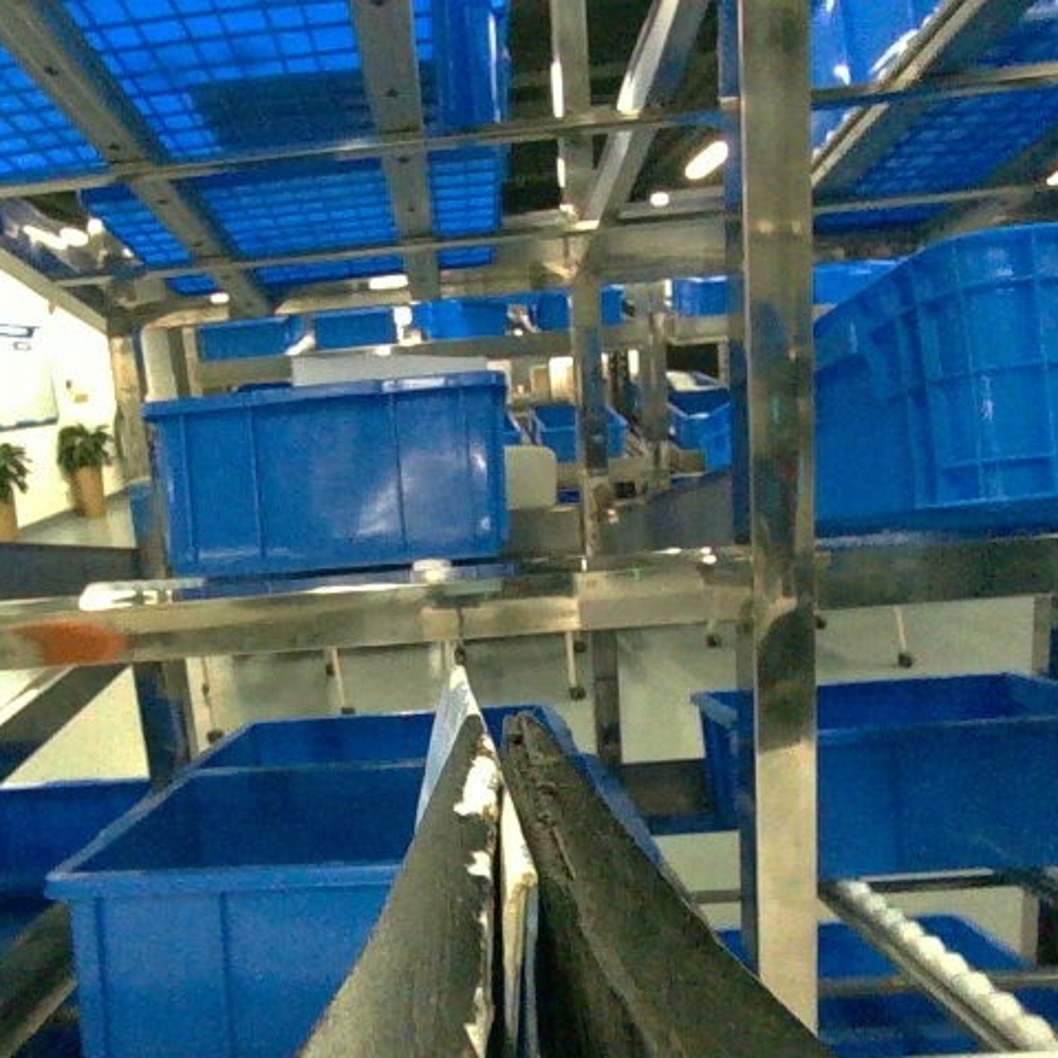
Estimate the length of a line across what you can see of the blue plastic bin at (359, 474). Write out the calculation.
Real span ~ 32.8 cm
Edge pixels: (166, 490), (504, 463)
Span in the image = sqrt((504 - 166)**2 + (490 - 463)**2) = 339 px
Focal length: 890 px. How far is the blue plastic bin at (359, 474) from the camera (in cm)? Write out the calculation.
Distance from the camera = focal length * real span / span in the image = 890 * 32.8 / 339 = 86.1 cm
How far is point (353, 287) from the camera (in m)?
1.195
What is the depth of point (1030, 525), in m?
0.555
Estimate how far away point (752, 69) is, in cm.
48.2
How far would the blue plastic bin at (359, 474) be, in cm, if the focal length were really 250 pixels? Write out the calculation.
Distance from the camera = focal length * real span / span in the image = 250 * 32.8 / 339 = 24.2 cm
